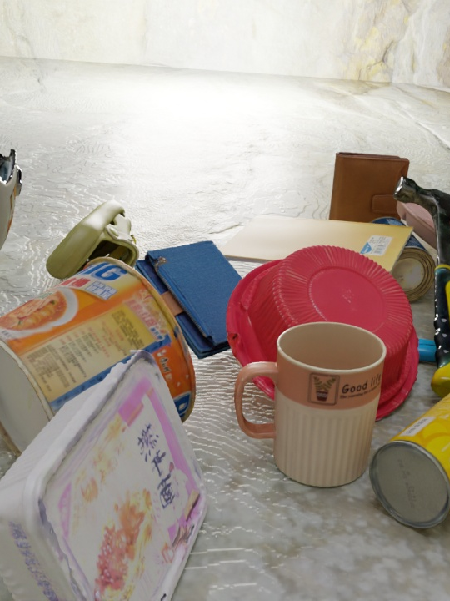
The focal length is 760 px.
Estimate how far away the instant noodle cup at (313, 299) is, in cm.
70.6
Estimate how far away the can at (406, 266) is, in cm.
96.2
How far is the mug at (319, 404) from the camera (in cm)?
60.2
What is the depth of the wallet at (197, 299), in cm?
80.7
